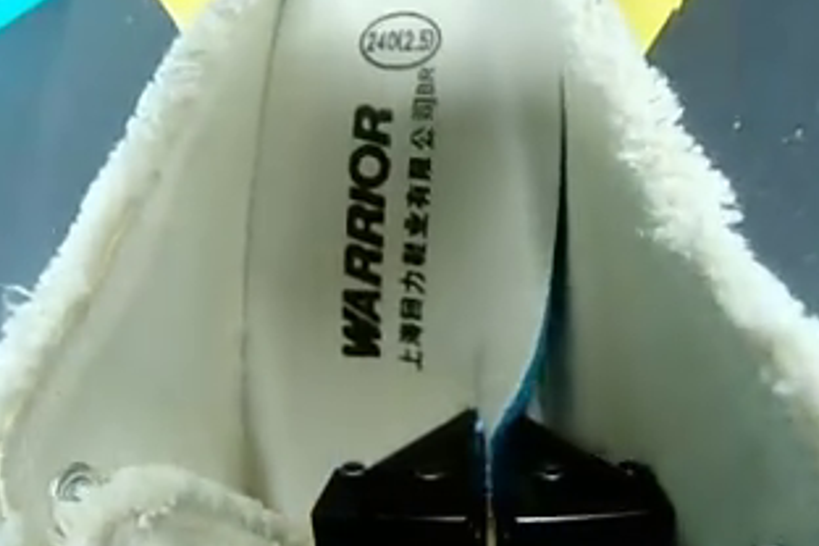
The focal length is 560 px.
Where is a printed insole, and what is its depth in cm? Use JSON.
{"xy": [405, 200], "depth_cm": 9.9}
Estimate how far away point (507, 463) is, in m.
0.086
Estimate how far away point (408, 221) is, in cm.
9.9
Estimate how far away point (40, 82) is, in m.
0.157
